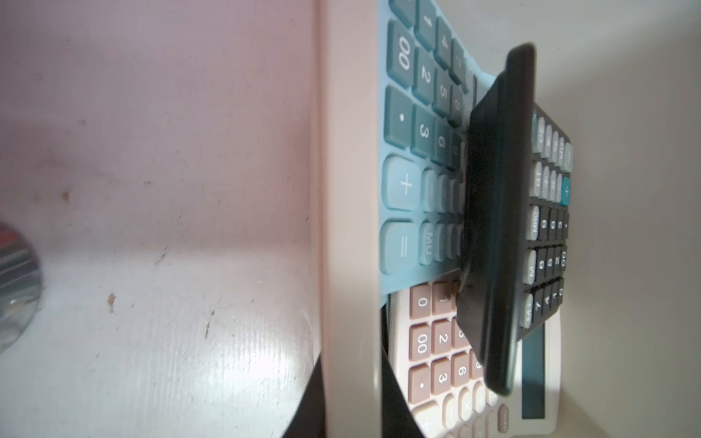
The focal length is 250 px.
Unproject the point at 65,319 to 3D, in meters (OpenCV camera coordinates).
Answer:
(-0.166, 0.057, 0.142)

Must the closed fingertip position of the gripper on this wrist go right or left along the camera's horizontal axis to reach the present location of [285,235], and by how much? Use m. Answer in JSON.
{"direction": "left", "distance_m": 0.050}

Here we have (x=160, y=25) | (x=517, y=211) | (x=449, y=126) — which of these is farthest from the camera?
(x=160, y=25)

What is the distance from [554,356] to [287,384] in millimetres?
197

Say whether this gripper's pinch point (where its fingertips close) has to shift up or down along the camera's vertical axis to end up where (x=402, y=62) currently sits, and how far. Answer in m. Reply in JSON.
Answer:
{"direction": "up", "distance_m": 0.099}

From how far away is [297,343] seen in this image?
0.188m

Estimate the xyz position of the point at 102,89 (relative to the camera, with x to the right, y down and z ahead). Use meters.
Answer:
(-0.150, -0.071, 0.148)

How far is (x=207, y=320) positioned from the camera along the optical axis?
0.167 metres

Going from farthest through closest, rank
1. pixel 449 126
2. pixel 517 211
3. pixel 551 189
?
pixel 551 189
pixel 449 126
pixel 517 211

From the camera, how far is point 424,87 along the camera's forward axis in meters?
0.094

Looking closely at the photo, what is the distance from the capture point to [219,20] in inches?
6.70

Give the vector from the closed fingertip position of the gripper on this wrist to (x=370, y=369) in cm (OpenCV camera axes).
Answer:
(0.4, -1.7, -3.9)

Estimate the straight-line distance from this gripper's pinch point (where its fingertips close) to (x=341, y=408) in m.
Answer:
0.039

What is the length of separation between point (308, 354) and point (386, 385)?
141 millimetres

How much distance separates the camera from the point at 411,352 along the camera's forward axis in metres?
0.126

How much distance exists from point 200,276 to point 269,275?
4.4cm

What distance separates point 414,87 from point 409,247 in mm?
56

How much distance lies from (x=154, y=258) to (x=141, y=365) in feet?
0.208

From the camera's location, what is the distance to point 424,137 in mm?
96

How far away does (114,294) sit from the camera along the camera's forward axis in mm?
150

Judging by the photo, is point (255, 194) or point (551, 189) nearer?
point (551, 189)

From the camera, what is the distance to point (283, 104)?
185mm

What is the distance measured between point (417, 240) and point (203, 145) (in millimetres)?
154

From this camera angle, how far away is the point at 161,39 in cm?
15.8

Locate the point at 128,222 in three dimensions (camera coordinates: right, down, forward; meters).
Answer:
(-0.139, 0.004, 0.152)

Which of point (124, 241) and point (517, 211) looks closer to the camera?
point (517, 211)
